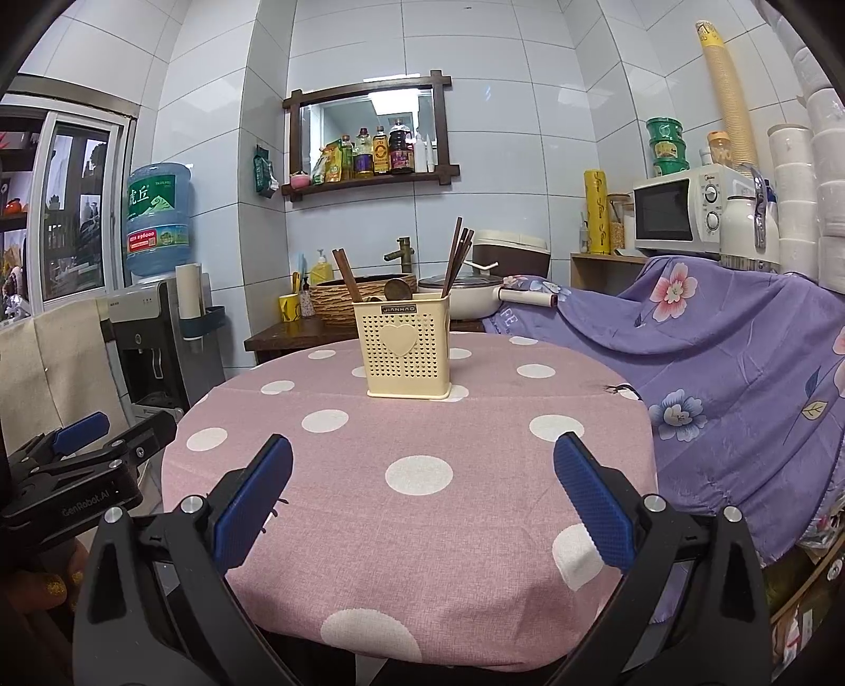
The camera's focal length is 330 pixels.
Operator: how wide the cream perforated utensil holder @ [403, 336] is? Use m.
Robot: 0.133 m
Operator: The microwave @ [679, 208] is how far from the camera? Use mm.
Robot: 673 mm
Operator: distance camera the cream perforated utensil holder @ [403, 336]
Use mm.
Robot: 476 mm
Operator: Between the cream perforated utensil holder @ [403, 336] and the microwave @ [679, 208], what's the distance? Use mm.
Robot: 899 mm
